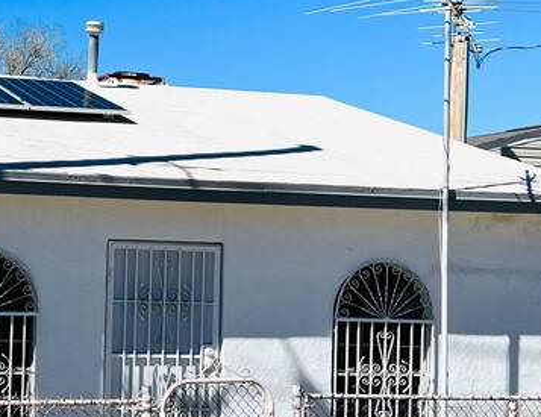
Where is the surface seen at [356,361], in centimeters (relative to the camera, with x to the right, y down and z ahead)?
(73, 129, 1058)

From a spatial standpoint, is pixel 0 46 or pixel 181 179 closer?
pixel 181 179

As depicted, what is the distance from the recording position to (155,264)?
10.1 metres

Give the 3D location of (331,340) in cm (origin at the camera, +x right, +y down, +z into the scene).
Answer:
(51, 110, 1048)

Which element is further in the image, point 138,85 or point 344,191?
point 138,85

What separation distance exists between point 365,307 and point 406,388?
79 centimetres

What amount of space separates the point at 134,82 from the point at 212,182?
19.4 feet

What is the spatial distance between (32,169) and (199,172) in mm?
1382

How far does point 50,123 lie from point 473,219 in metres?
3.90

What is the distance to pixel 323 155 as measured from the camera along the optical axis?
447 inches

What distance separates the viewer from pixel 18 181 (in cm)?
894

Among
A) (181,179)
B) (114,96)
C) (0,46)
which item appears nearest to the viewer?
(181,179)

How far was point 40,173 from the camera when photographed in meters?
9.06

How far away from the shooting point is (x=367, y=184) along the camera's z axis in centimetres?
1026

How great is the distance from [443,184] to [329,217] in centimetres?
98

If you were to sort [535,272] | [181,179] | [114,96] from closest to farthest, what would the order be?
[181,179]
[535,272]
[114,96]

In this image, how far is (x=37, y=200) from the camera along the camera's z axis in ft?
31.4

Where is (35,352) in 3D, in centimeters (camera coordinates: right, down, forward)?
(-182, 112, 955)

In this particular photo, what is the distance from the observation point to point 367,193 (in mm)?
10168

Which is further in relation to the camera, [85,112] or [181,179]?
[85,112]

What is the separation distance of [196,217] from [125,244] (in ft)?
2.06

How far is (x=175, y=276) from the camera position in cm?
1010

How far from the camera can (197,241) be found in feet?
33.2
